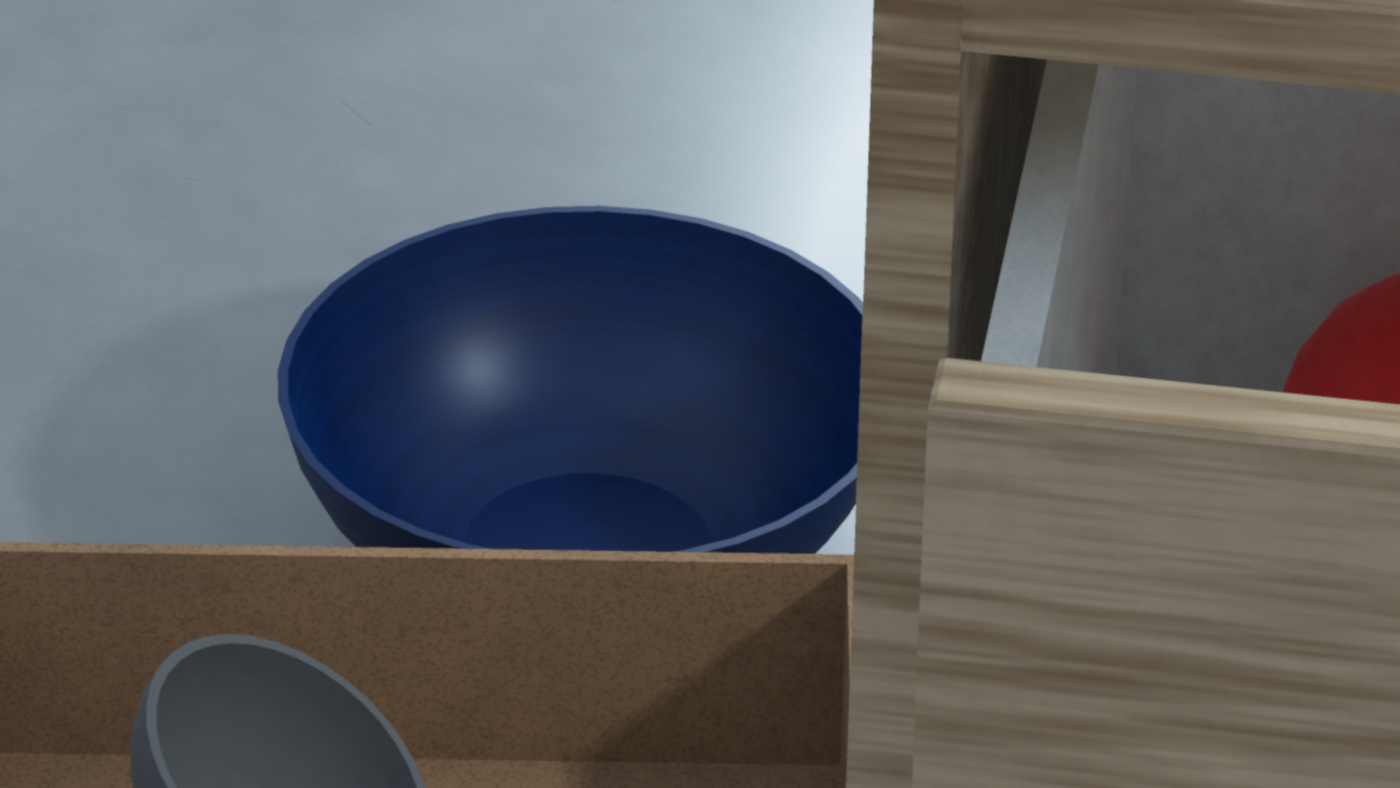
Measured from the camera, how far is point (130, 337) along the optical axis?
1999 mm

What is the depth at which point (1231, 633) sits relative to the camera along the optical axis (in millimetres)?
875

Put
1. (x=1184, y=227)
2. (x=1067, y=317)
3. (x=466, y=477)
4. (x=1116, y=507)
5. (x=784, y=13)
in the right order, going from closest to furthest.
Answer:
1. (x=1116, y=507)
2. (x=1067, y=317)
3. (x=1184, y=227)
4. (x=466, y=477)
5. (x=784, y=13)

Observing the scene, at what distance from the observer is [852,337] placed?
6.251 feet

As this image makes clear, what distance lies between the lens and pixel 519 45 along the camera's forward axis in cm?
214.2

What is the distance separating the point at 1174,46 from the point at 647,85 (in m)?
1.20

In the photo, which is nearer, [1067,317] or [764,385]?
[1067,317]

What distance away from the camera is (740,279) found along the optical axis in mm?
1938

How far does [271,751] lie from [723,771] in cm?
15.7

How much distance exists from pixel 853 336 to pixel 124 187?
0.946 feet

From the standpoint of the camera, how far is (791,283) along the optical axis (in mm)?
1926

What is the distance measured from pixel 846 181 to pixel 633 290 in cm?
14.9

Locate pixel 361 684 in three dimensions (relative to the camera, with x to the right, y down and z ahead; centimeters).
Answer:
(-9.6, 8.2, 180.9)

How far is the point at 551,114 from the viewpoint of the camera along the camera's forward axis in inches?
82.96

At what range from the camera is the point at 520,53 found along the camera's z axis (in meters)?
2.14

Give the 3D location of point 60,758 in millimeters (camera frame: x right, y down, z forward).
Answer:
(-182, 104, 1822)

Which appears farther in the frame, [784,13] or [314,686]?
[784,13]

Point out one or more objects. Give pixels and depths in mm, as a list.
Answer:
- bowl (580,388): 1950 mm
